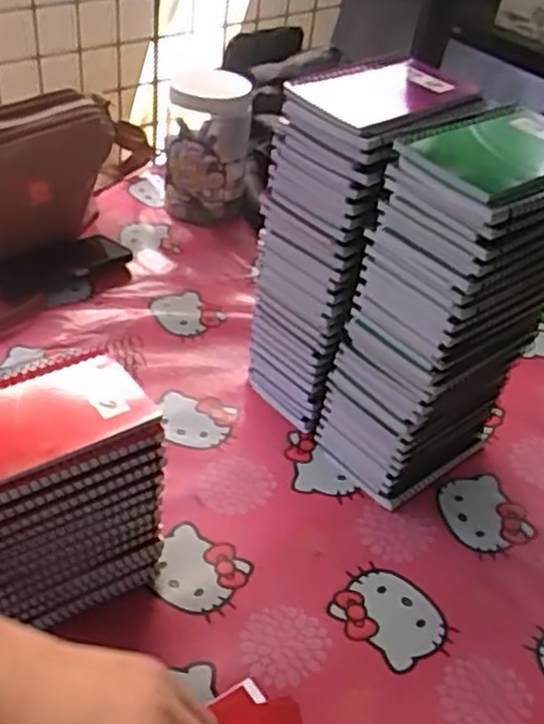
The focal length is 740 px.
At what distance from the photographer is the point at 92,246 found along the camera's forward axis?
0.912m

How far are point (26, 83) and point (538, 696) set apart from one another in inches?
33.58

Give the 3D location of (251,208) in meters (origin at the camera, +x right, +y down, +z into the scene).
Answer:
(-0.028, -0.197, 0.994)

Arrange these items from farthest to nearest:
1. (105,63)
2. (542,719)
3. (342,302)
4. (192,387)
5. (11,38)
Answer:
(105,63) > (11,38) > (192,387) > (342,302) > (542,719)

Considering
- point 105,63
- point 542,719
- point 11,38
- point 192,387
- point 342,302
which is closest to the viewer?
point 542,719

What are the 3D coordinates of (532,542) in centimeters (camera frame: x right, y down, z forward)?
(21.3, 14.9, 61.3)

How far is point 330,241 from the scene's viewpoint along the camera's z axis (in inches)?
22.74

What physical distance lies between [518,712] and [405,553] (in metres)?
0.142

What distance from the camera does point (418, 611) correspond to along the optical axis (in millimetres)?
552

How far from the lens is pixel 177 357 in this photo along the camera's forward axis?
74.6 cm

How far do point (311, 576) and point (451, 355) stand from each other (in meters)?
0.197

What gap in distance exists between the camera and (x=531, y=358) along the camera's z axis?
78.8 cm

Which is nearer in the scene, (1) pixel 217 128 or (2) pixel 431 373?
(2) pixel 431 373

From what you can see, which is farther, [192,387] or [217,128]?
[217,128]

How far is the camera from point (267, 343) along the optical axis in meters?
0.699

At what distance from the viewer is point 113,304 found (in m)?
0.809

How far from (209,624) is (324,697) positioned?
96 mm

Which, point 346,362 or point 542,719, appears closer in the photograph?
point 542,719

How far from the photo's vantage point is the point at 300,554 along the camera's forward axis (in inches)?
22.92

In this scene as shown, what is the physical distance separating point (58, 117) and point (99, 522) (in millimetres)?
525

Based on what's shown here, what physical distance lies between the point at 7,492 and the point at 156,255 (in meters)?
0.530

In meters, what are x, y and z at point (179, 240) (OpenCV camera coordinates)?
(-0.114, -0.147, 0.927)

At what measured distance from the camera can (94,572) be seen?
1.627 feet
